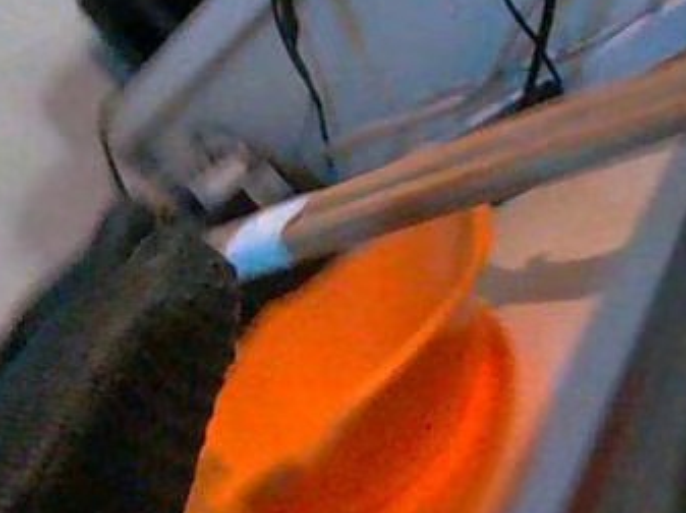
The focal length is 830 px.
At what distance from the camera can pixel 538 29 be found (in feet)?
1.663

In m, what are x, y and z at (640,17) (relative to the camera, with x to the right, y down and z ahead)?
(0.186, -0.151, 0.483)

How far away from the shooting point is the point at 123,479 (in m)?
0.075

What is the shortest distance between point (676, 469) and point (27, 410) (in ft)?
0.700

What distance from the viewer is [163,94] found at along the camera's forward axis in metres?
0.782

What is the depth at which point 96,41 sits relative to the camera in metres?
0.889

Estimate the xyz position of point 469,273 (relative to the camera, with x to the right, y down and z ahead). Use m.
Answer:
(0.045, 0.006, 0.286)

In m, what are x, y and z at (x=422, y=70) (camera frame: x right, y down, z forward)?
(0.059, -0.139, 0.593)

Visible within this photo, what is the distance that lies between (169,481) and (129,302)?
18 millimetres

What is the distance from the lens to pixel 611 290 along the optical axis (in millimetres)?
338

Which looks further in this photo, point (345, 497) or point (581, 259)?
point (581, 259)

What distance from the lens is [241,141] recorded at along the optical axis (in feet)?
2.544

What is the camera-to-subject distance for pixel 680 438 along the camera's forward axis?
24.2 cm

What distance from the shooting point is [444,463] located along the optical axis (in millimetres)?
315

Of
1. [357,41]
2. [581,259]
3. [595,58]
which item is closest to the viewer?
[581,259]

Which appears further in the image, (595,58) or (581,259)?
(595,58)

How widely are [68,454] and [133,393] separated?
0.010 m

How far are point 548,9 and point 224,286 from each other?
402 millimetres

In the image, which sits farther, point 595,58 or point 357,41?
point 357,41

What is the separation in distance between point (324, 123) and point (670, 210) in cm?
39.4

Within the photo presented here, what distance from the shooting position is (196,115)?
0.802 m

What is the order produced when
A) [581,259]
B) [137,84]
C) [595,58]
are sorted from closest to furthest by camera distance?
[581,259]
[595,58]
[137,84]

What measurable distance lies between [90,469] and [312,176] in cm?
68.2
